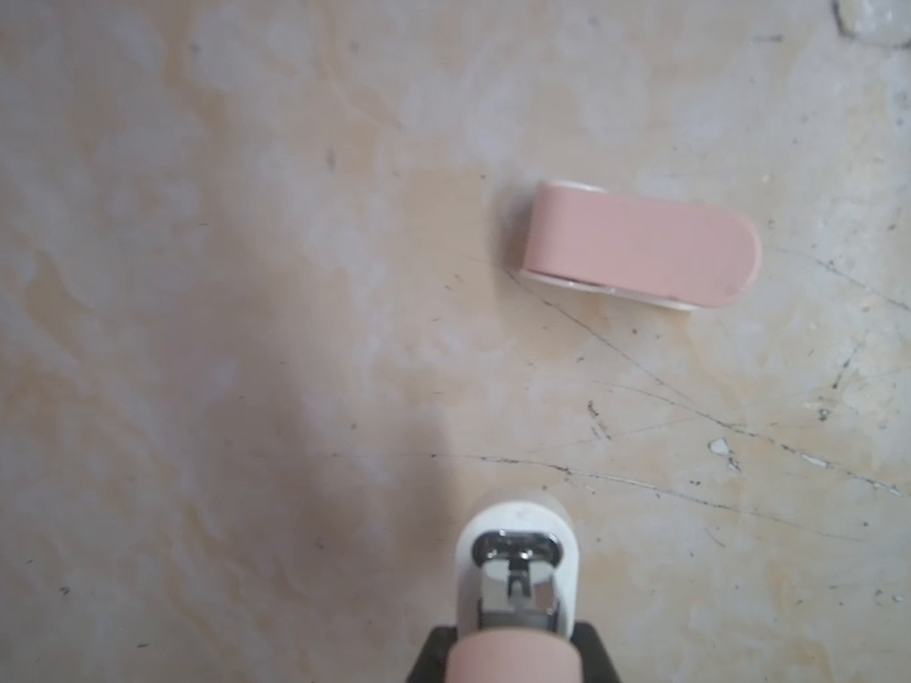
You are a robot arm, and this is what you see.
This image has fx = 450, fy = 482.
(1) Please estimate the real-world length of the stapler at 638,247, taking its longest visible dimension. Give it in centimeters. A rough figure will do.
Solution: 6
